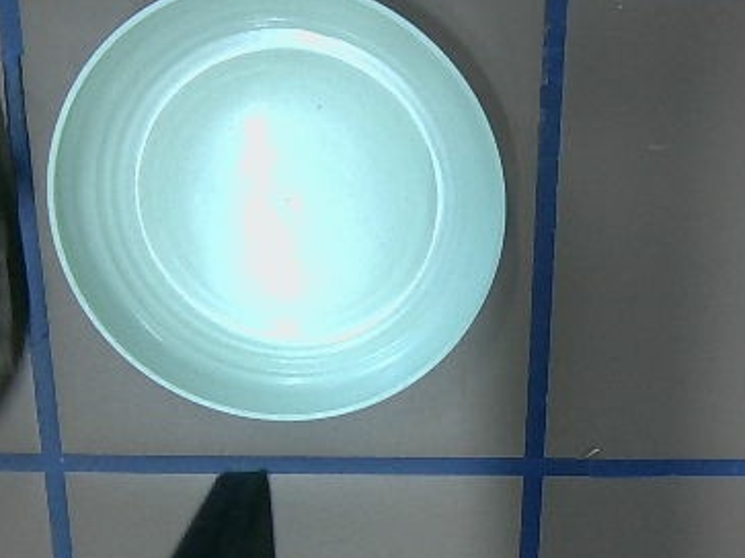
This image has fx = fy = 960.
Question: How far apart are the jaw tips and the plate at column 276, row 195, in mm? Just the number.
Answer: 300

